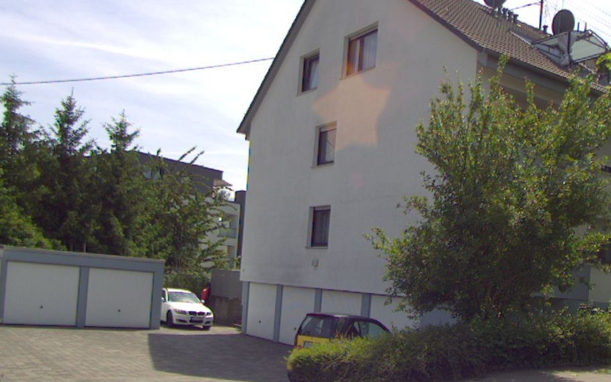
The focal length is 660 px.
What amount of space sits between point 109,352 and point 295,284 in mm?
8657

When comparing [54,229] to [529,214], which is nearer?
[529,214]

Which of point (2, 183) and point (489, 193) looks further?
point (2, 183)

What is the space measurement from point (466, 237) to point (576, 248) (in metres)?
2.21

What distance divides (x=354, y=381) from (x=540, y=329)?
359 centimetres

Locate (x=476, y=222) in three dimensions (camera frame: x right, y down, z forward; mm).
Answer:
(2870, 519, 11056)

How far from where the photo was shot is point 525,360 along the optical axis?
10103 millimetres

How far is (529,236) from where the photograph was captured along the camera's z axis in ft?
33.6

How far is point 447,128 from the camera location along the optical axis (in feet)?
36.8

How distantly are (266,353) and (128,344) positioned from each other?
12.2 ft

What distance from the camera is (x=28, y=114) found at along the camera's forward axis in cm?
3091

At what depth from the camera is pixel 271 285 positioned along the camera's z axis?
2448 centimetres

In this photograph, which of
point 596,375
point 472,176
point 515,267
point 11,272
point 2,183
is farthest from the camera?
point 2,183

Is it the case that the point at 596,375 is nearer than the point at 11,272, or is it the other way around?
the point at 596,375

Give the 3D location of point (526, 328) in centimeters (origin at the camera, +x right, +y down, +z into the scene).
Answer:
(340, 202, 990)

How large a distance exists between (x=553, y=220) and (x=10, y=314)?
1845 centimetres

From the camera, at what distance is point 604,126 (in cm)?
1061

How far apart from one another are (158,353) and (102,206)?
16.4 m

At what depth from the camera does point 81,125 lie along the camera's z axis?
1223 inches

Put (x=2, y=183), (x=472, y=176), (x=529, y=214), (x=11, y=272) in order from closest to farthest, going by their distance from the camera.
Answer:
(x=529, y=214)
(x=472, y=176)
(x=11, y=272)
(x=2, y=183)

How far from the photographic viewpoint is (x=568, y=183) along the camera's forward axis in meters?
10.0

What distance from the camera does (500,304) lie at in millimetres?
11079

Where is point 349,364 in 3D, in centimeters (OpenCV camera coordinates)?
(65, 245, 953)
